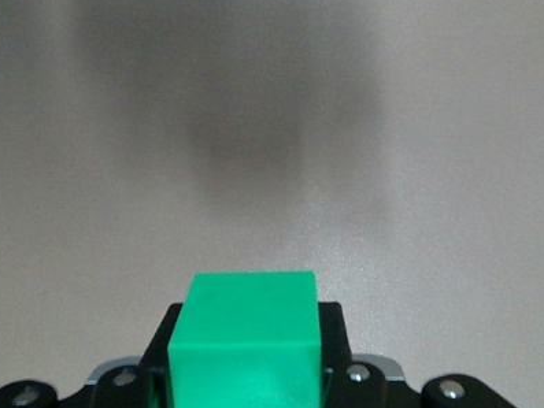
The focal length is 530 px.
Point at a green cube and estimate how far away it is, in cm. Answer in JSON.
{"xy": [254, 348], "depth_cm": 11.7}
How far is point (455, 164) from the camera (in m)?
0.248
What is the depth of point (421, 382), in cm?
25.1
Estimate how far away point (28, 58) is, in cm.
25.2
